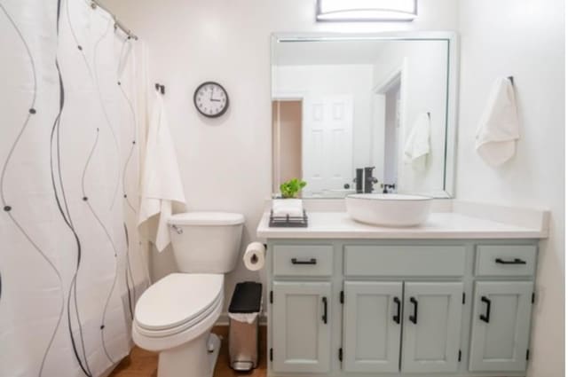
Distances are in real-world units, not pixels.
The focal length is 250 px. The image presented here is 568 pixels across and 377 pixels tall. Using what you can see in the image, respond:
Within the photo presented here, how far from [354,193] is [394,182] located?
279 millimetres

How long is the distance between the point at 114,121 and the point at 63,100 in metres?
0.27

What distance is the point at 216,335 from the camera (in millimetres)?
1576

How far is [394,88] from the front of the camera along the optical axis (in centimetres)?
161

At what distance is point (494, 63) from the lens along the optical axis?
51.7 inches

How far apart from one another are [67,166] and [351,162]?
4.82ft

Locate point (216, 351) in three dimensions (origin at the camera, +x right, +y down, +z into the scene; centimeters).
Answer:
(-40, 95, 145)

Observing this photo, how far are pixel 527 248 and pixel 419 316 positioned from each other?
22.3 inches

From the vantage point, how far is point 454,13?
1.59 meters

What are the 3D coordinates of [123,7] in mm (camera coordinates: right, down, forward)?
(-1037, -1172, 1610)

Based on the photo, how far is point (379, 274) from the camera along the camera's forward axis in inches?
44.9

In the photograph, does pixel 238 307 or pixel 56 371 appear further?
pixel 238 307

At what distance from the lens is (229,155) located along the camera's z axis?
1.67 meters

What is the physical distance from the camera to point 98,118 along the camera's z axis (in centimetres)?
118

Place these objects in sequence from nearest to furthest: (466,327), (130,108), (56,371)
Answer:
(56,371), (466,327), (130,108)

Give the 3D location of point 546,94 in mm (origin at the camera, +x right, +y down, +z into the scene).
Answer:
(1115, -400, 1058)

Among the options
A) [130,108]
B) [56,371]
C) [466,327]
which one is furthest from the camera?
[130,108]

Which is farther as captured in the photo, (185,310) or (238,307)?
(238,307)

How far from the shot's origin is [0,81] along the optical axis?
2.63 ft

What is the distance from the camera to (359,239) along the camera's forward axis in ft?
3.72

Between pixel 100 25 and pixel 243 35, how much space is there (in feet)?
2.51

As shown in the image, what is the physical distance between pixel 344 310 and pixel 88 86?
156 centimetres
